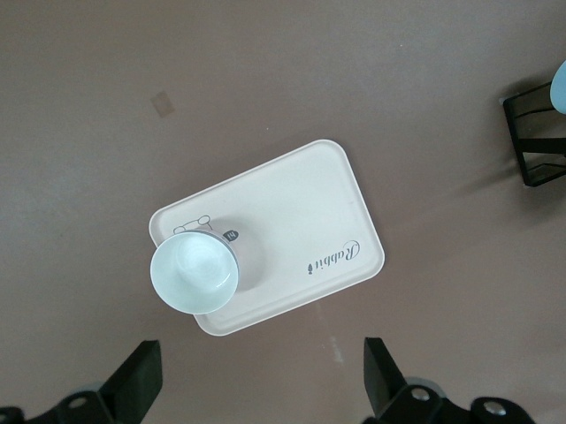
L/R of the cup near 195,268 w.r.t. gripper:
Left.
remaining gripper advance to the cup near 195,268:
33.8 centimeters.
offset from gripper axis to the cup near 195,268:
Left: 12.3 centimeters, down: 4.6 centimeters.
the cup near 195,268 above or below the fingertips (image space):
Above.
